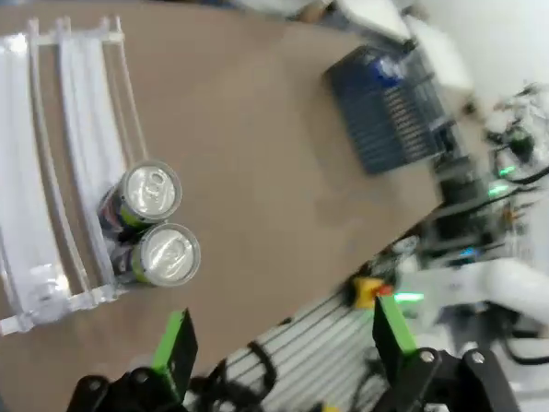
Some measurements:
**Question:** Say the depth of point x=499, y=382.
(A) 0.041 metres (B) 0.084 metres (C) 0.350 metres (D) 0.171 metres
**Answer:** B

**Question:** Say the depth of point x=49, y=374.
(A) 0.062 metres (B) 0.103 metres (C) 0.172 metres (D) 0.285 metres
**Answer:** D

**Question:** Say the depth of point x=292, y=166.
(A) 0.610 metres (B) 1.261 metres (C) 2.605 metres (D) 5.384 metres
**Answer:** A

